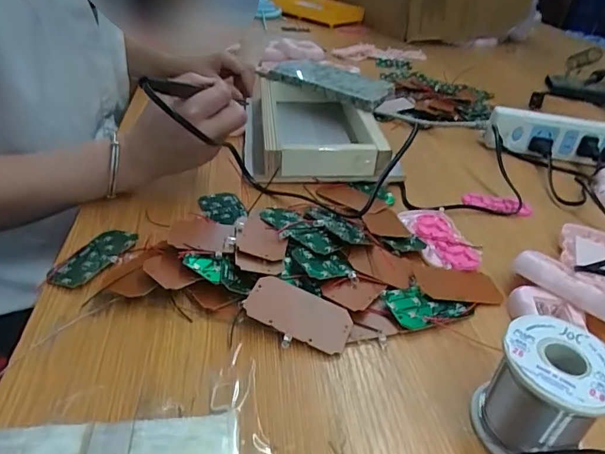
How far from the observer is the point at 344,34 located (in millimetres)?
1324

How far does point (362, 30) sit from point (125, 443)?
1326 mm

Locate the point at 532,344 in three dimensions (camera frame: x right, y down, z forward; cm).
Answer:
(12.6, 6.4, 24.8)

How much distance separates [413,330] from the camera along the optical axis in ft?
1.080

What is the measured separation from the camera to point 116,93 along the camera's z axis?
61.8 centimetres

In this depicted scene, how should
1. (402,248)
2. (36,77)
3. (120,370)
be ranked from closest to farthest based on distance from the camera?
(120,370)
(402,248)
(36,77)

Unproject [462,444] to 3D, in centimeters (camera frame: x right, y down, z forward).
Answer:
(9.3, 12.6, 26.4)

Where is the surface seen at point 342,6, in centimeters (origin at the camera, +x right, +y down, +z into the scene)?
(9.8, -53.5, 110.8)

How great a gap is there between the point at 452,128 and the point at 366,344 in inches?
17.62

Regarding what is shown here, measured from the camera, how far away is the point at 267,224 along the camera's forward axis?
1.266ft

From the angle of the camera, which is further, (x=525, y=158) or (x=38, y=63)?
(x=525, y=158)

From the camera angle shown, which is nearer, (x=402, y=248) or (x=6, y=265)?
(x=402, y=248)

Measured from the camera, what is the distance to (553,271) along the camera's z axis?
1.166 feet

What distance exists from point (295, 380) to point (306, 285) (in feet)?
0.258

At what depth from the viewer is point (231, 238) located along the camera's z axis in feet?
1.191

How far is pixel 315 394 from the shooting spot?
282mm

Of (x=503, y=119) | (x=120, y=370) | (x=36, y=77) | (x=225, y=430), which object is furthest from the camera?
(x=503, y=119)

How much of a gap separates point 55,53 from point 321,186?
1.002 ft

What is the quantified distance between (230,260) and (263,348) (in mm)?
78

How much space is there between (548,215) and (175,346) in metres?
0.409

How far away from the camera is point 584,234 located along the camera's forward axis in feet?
1.442

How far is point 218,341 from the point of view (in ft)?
1.020
